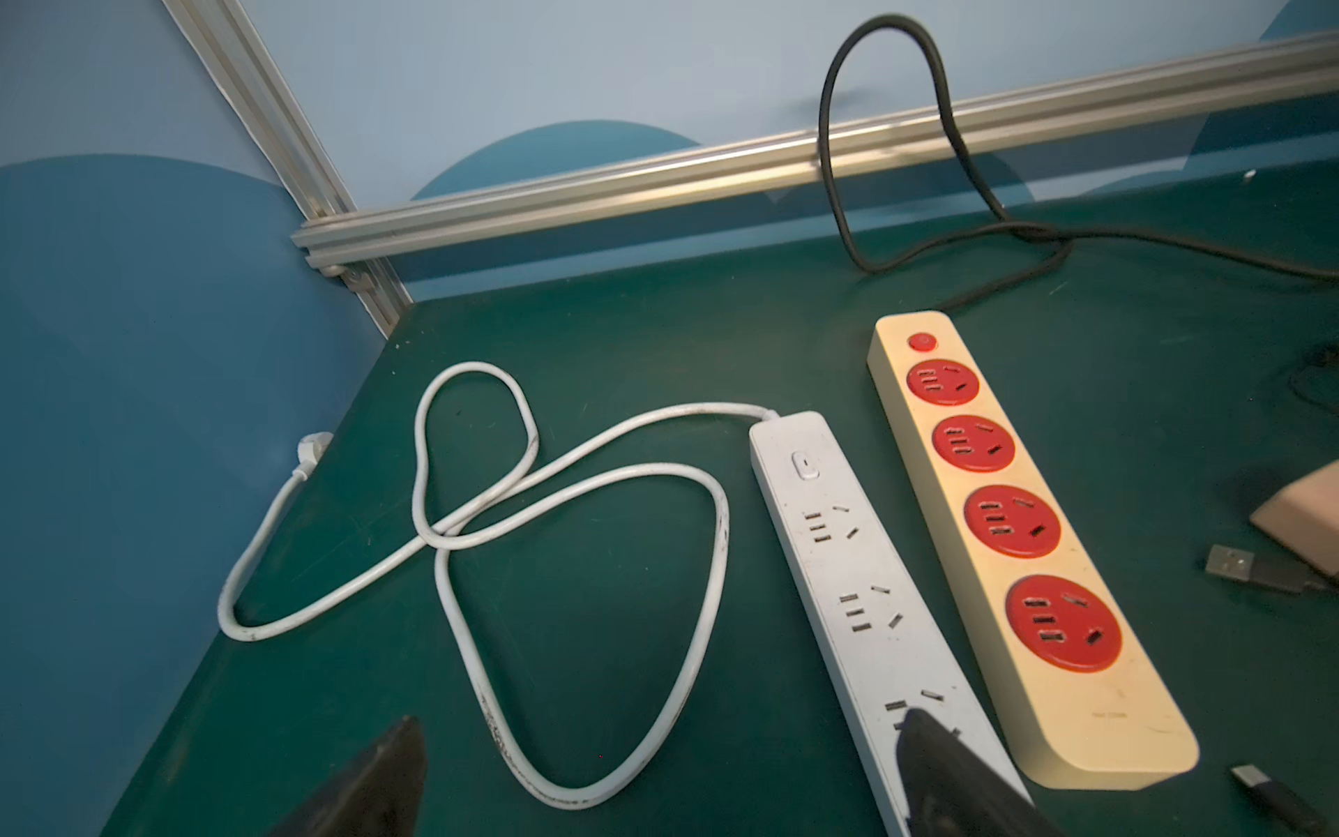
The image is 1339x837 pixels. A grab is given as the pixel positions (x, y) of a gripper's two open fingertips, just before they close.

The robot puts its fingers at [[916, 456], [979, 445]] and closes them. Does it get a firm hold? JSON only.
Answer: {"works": false, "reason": "too_narrow"}

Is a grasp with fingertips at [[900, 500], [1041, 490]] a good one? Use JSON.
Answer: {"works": true}

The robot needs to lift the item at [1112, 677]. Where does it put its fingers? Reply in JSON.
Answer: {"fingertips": [[879, 488], [1065, 500]]}

